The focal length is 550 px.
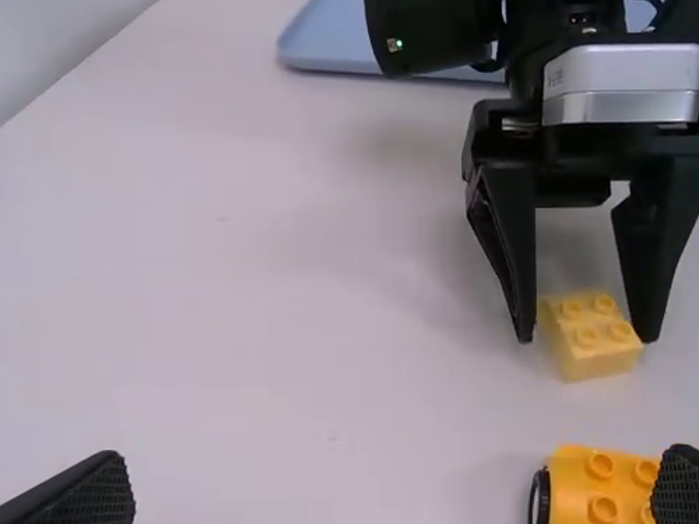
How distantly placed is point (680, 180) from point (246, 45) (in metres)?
0.404

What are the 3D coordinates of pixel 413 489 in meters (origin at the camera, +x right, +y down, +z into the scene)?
(0.025, 0.089, 0.210)

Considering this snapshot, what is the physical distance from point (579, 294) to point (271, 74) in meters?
0.323

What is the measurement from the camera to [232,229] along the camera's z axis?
12.88 inches

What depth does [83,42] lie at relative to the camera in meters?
0.523

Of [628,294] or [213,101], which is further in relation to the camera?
[213,101]

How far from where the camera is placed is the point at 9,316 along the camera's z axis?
0.953ft

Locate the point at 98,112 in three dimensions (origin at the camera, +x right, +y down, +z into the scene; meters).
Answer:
(-0.191, -0.114, 0.435)

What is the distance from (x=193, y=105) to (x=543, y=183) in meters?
0.288

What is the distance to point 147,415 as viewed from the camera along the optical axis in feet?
0.794

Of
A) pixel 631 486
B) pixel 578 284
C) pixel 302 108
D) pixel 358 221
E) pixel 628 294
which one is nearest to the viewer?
pixel 631 486

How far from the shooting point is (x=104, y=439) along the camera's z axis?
0.236m

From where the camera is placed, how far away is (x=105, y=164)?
0.384 meters

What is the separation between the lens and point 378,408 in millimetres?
236

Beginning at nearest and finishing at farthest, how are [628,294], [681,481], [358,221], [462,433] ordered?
[681,481], [462,433], [628,294], [358,221]

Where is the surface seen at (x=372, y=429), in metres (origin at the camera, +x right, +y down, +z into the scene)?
(0.010, 0.071, 0.229)

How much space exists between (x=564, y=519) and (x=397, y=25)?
8.67 inches

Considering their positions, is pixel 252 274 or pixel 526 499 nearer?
pixel 526 499

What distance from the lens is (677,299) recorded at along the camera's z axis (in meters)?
0.267

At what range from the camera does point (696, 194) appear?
21.5 centimetres

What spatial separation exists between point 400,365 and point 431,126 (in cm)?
20.8

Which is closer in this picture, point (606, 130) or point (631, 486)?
point (631, 486)

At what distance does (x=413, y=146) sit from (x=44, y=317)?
24.5 cm
